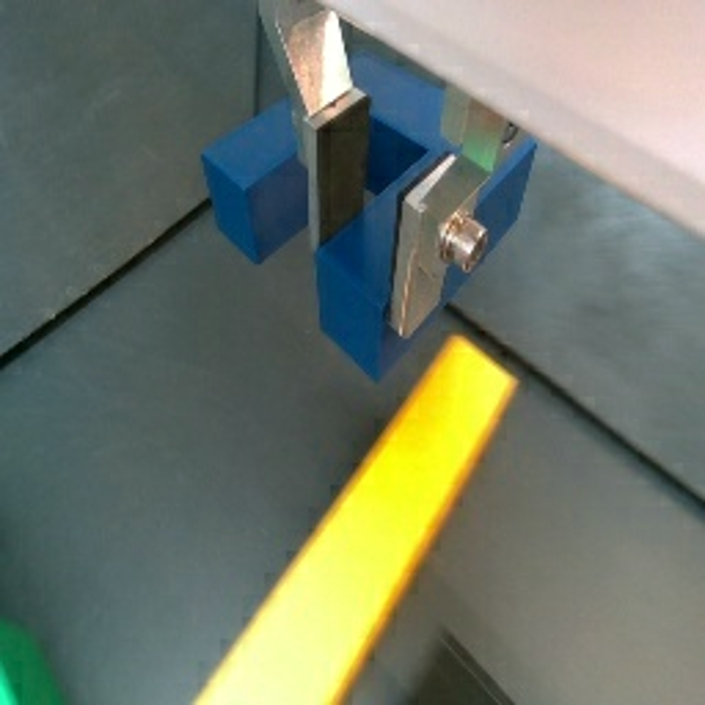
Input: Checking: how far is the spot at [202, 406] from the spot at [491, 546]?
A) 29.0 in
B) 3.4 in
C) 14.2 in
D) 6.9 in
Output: D
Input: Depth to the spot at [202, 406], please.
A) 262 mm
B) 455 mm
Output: A
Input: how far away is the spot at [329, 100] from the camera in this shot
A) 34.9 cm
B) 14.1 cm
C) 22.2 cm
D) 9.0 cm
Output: B
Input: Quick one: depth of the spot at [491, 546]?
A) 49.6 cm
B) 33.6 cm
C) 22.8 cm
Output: C
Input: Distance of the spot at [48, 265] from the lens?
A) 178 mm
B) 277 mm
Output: B
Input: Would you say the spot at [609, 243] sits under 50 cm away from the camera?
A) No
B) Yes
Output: B
